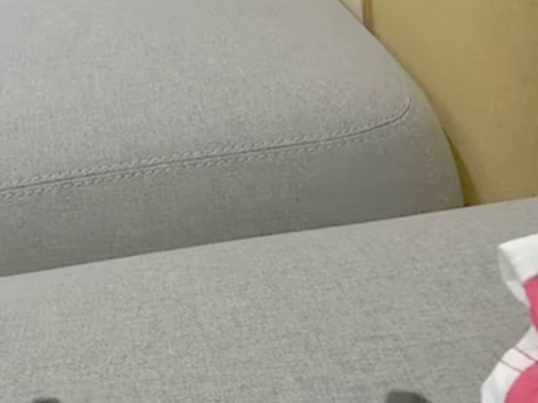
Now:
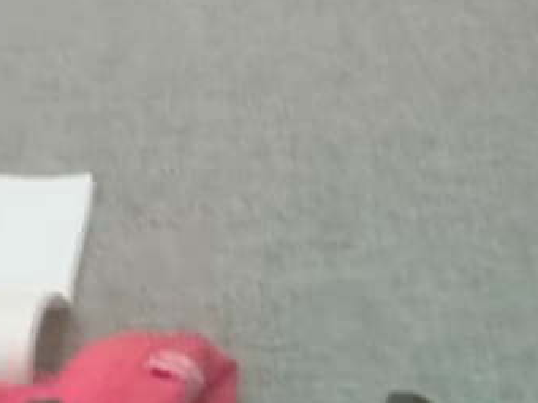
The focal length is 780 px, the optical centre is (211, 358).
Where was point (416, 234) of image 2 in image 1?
out of view
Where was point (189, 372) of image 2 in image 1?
out of view
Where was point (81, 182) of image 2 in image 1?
out of view
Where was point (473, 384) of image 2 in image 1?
out of view
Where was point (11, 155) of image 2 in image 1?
out of view
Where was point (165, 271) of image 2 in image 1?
out of view
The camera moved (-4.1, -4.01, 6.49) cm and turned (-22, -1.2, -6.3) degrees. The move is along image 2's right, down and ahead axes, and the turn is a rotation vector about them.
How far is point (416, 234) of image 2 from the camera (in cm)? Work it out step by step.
In image 1: out of view, so can't triangulate
Depth by eye ≈ 15.4 cm
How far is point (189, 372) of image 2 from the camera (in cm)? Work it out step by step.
In image 1: out of view, so can't triangulate
Depth by eye ≈ 12.4 cm
